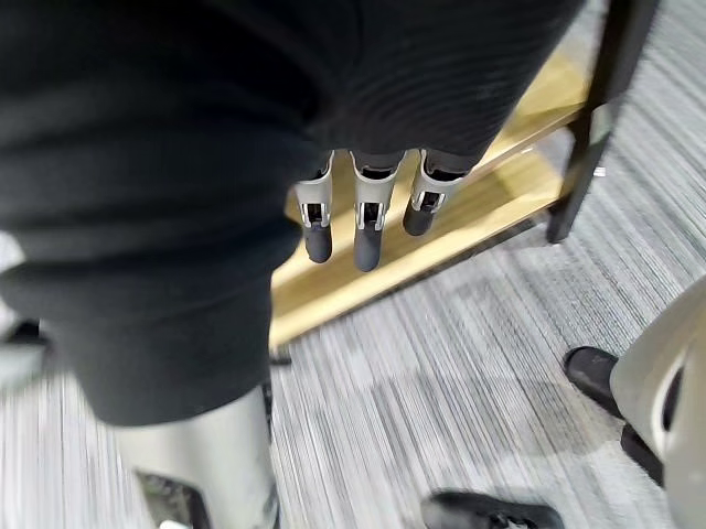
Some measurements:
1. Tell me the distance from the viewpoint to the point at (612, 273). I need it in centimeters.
49.9 centimeters
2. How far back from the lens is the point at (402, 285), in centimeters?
62.0 centimeters
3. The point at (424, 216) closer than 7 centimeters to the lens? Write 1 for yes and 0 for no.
0
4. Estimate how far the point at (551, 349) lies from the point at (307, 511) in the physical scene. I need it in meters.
0.499 meters
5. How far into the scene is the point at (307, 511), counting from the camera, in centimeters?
59.5 centimeters
